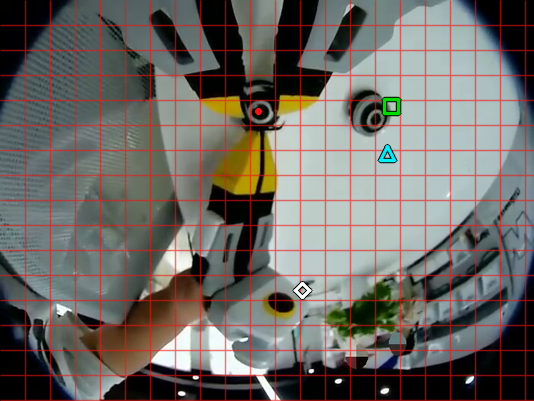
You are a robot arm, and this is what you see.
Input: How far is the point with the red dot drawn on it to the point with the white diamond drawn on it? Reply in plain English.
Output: 29.0 inches or so.
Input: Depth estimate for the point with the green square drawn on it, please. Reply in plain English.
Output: The point with the green square drawn on it sits about 5.1 inches away.
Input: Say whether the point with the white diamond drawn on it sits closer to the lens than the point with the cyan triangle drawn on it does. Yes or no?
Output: no
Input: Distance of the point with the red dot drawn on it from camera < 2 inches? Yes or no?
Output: no
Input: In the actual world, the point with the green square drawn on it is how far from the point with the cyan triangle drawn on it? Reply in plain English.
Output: 2.5 inches
